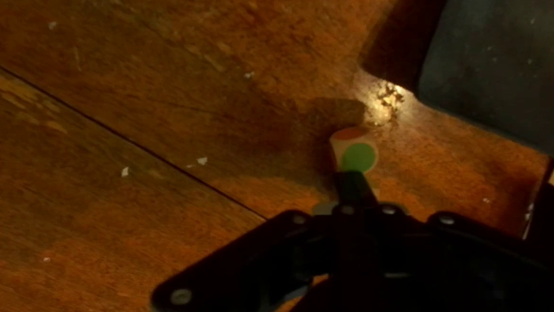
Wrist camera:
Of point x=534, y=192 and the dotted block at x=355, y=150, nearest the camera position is the dotted block at x=355, y=150.
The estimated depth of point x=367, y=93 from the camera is 174 millimeters.
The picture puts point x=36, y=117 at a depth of 167 millimeters.
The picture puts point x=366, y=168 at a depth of 162 millimeters.
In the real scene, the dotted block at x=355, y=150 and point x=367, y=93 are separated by 32 millimeters, point to point.
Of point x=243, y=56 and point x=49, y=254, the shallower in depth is point x=243, y=56.
